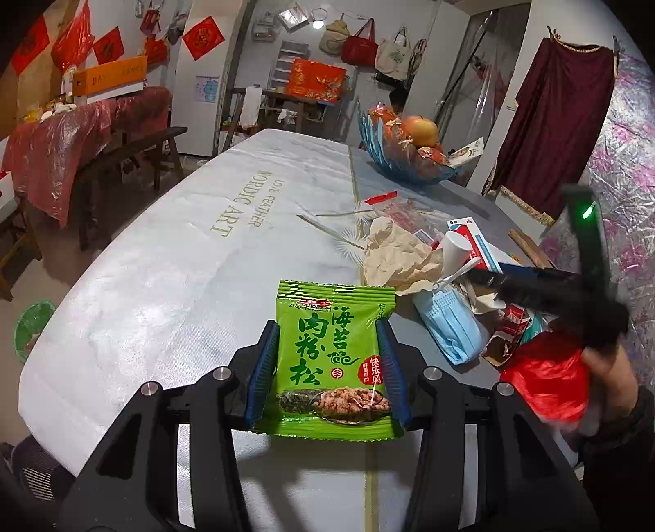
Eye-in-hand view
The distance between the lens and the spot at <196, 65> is 58 in.
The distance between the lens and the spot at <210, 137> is 77 in.
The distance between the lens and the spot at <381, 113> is 18 in.
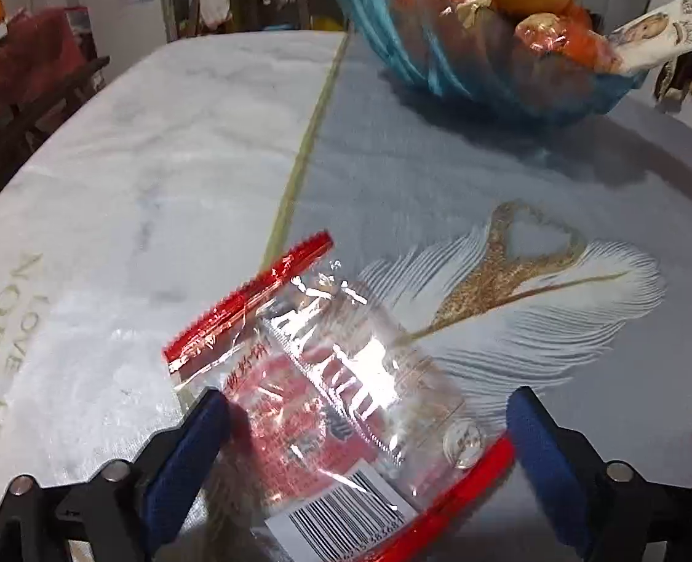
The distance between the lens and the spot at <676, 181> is 9 in.
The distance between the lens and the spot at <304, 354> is 5 in.
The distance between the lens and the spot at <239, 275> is 6 in.
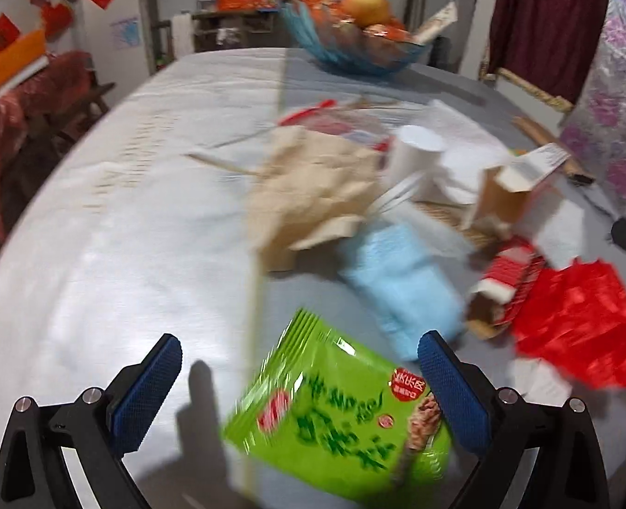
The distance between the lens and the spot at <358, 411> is 4 in.
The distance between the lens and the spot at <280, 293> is 6 in.
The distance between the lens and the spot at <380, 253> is 6 in.
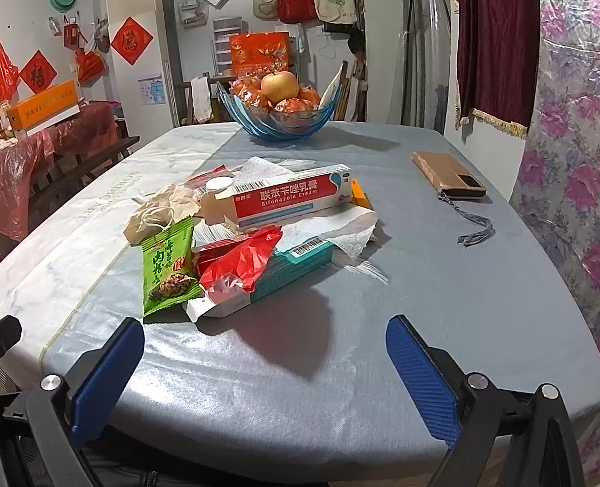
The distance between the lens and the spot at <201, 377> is 7 in.
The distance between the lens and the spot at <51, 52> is 60 in.
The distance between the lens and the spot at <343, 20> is 72 in.
